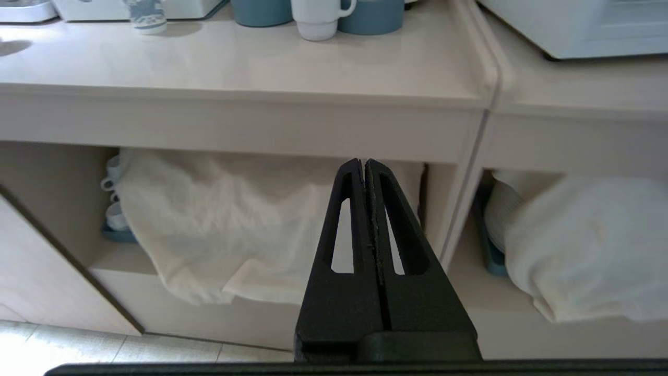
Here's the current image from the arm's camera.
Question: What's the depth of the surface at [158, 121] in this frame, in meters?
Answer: 0.47 m

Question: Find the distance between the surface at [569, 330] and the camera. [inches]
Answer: 29 in

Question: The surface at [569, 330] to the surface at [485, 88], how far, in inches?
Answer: 26 in

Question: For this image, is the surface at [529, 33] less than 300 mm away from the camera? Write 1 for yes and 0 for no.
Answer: 0

